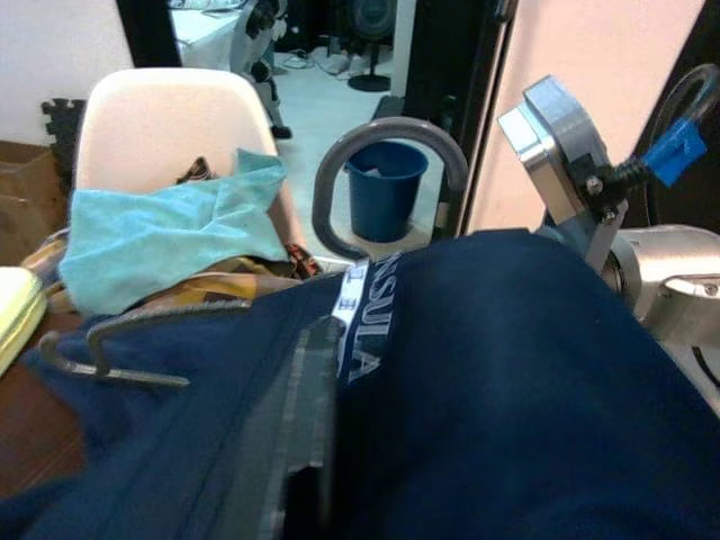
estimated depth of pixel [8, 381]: 0.353 meters
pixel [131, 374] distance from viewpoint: 0.272 meters
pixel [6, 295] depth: 0.392 meters
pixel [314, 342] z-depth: 0.092 meters
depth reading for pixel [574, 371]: 0.090 meters
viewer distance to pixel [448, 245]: 0.140 meters
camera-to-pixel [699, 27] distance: 0.846 meters
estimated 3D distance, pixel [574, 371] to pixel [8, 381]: 0.417 meters
